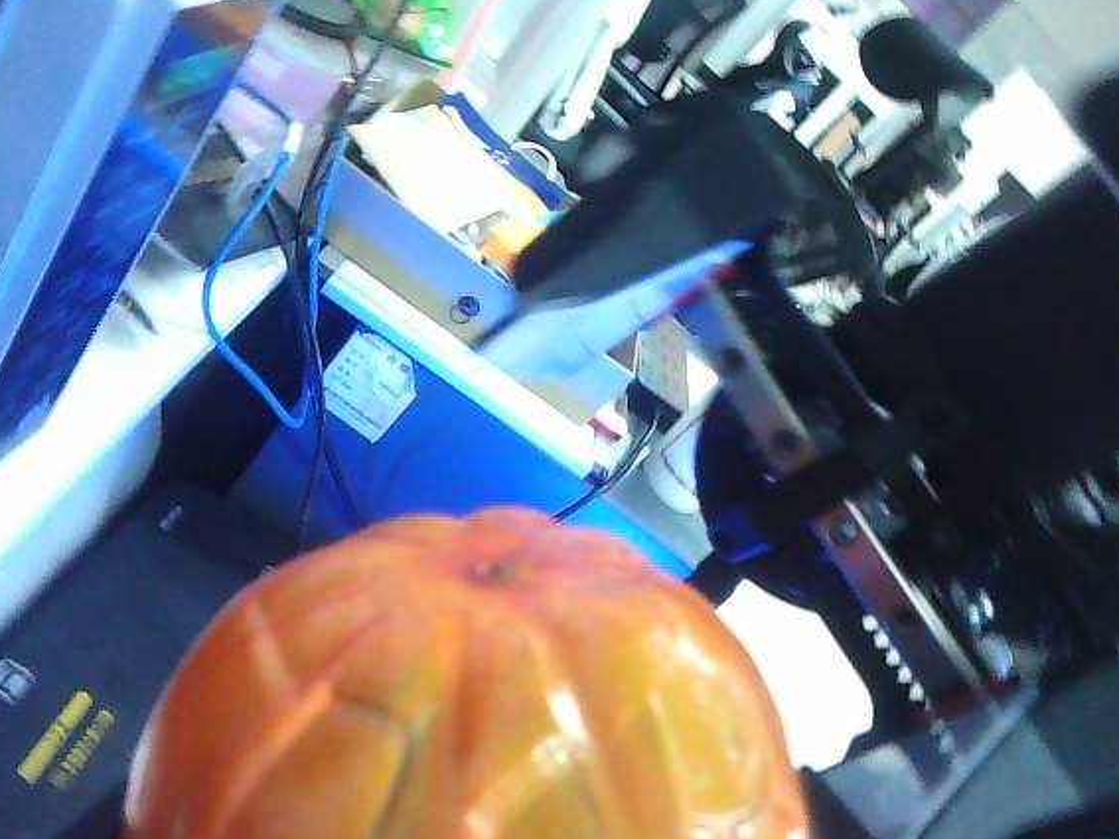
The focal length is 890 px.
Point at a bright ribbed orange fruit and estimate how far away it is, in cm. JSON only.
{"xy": [466, 725], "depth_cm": 7.5}
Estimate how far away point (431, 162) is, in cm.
74.7
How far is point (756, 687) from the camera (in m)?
0.091
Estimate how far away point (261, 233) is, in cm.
64.3
